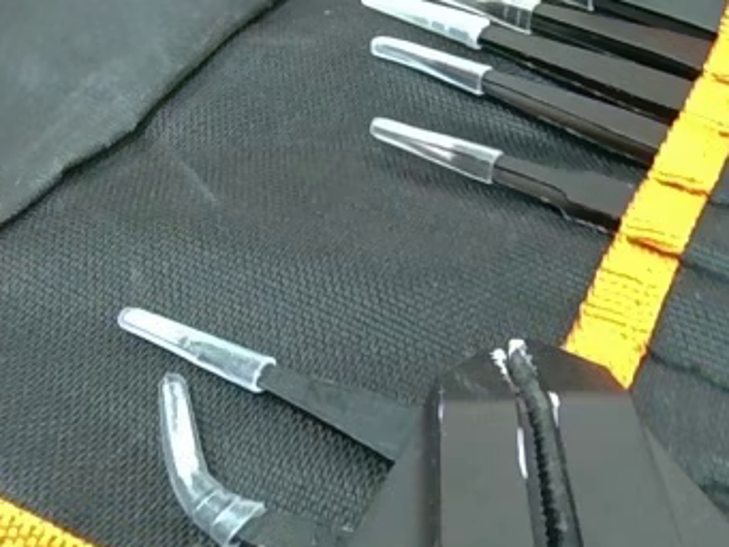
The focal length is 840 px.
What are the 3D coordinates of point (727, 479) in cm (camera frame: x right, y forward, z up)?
(4.5, 10.0, -2.6)

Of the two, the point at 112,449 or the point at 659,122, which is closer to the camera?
the point at 112,449

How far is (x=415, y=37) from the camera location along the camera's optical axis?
16.2 centimetres

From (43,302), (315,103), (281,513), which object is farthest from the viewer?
(315,103)

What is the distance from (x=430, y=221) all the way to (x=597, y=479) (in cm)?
7.1

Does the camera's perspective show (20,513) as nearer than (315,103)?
Yes

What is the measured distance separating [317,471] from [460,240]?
0.141 feet

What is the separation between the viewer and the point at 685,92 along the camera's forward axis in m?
0.143

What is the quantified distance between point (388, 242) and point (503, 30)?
5.4 centimetres

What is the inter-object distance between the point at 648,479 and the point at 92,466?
71mm

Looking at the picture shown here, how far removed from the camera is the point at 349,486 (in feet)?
0.342

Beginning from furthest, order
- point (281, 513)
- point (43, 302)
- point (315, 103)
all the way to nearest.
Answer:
point (315, 103) > point (43, 302) > point (281, 513)

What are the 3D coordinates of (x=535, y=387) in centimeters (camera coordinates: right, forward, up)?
(1.7, 8.2, -1.1)

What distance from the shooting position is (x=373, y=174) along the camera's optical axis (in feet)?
0.460

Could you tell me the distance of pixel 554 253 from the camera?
4.99 inches

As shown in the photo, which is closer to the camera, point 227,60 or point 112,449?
point 112,449

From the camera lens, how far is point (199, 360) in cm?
11.7

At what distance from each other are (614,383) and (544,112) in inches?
2.77

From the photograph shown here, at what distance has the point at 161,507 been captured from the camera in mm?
105

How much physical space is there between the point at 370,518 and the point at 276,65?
0.108 meters

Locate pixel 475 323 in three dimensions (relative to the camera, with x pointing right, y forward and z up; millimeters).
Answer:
(16, 118, -7)

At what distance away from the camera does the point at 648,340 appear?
0.374ft

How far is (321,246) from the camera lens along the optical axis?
130mm
